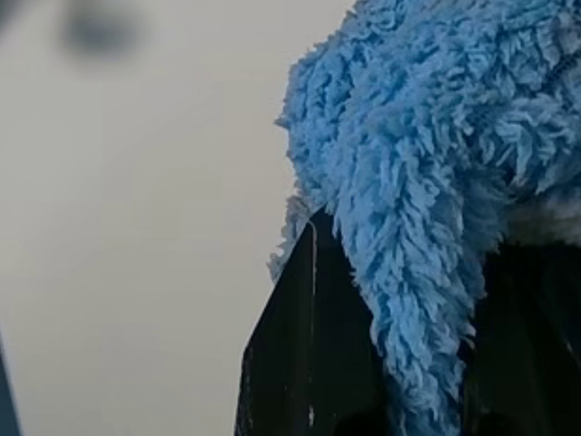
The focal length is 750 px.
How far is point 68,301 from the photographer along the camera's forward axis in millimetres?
253

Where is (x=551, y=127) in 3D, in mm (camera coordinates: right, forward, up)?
(33, 91, 11)

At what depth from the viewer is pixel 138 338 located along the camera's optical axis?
0.216 meters

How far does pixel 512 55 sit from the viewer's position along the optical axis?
0.092m

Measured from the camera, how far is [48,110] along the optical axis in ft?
1.028

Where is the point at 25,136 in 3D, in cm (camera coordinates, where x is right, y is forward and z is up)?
(-11.3, 32.2, 3.5)

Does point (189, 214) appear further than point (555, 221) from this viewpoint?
Yes

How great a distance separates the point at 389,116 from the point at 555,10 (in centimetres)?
2.7

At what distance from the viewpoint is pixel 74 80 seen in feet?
0.994

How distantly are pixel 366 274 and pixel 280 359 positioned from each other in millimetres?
14

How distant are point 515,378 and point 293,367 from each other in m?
0.024

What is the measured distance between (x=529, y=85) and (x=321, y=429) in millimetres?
49

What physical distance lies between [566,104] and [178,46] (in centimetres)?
17.8

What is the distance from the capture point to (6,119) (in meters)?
0.345

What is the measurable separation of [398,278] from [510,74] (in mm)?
30

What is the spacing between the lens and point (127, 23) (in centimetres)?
28.2

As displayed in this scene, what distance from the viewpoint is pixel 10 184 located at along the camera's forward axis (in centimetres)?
31.8

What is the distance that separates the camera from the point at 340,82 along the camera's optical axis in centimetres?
10.7

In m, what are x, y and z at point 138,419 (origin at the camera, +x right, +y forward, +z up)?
(-0.040, 0.205, -0.054)

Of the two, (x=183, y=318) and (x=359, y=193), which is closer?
(x=359, y=193)
